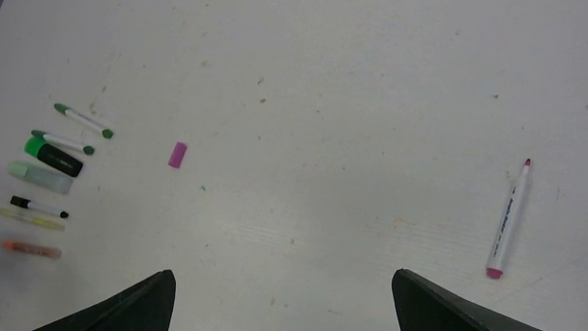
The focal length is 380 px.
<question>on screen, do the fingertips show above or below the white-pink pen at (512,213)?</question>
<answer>below</answer>
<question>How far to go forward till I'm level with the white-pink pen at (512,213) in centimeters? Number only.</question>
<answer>13.2</answer>
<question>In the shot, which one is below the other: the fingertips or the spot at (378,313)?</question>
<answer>the spot at (378,313)</answer>
